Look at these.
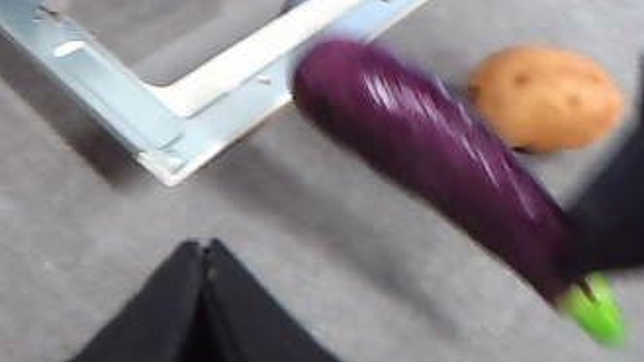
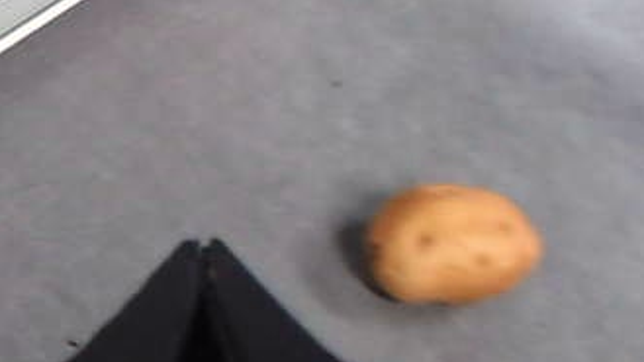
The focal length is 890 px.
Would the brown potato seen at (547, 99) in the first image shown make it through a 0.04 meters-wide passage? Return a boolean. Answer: false
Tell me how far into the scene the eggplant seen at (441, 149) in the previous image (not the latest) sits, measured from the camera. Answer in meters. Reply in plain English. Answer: Measured from the camera, the eggplant seen at (441, 149) in the previous image (not the latest) is 0.348 meters away.
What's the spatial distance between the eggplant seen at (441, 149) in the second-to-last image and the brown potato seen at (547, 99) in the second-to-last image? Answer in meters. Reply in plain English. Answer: Straight-line distance, the eggplant seen at (441, 149) in the second-to-last image to the brown potato seen at (547, 99) in the second-to-last image: 0.187 meters.
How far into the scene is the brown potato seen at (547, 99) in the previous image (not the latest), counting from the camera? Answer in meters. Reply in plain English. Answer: Along the camera's viewing axis, the brown potato seen at (547, 99) in the previous image (not the latest) is 0.503 meters out.
